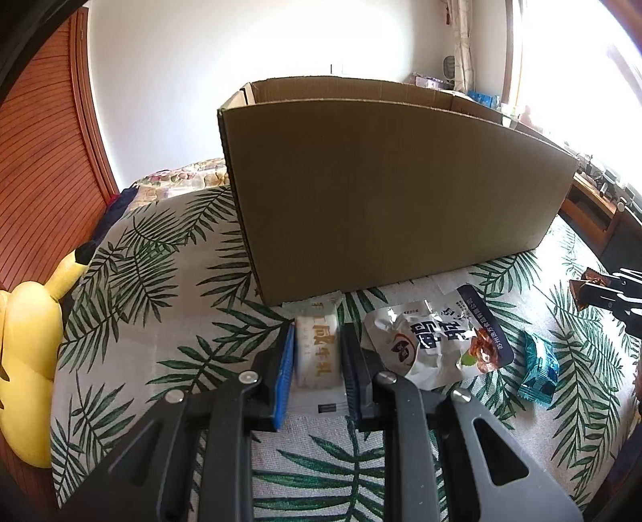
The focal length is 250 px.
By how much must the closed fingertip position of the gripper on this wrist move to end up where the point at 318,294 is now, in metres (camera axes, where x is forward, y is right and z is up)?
(0.028, 0.000, 0.017)

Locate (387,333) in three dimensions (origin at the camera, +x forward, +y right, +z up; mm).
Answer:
(130, 38, -37)

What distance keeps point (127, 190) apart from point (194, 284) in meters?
1.00

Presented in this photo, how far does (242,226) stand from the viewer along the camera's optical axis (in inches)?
4.29

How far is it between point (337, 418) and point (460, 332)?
8.3 cm

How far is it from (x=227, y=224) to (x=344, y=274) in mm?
134

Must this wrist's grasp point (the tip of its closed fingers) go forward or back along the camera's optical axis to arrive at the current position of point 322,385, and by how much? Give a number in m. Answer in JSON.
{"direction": "back", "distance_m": 0.022}

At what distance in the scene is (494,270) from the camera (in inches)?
7.08

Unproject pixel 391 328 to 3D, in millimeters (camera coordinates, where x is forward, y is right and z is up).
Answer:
(132, 41, -35)

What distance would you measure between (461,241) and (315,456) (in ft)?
0.53

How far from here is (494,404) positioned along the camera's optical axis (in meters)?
0.10

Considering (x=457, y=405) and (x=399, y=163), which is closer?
(x=457, y=405)

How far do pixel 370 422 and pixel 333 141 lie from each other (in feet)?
0.33

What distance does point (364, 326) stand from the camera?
0.476 ft

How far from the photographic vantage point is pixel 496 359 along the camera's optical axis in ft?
0.36

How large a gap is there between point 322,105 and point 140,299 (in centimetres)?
18.6

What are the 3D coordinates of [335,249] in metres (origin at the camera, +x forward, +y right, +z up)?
(0.131, 0.009, 0.009)

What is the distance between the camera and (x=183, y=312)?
5.99 inches

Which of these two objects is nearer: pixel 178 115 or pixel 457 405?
pixel 457 405

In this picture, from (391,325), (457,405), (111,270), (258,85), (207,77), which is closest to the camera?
(457,405)

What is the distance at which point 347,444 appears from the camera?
98mm

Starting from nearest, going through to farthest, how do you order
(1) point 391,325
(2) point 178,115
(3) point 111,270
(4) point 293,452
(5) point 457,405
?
1. (5) point 457,405
2. (4) point 293,452
3. (1) point 391,325
4. (3) point 111,270
5. (2) point 178,115

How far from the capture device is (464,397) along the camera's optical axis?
63mm

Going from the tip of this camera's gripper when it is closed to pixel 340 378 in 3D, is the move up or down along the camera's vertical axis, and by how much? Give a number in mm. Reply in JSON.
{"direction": "down", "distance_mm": 18}

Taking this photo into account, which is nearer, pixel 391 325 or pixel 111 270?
pixel 391 325

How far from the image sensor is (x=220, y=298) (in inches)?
6.36

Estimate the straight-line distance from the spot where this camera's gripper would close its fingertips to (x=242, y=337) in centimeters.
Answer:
4.9
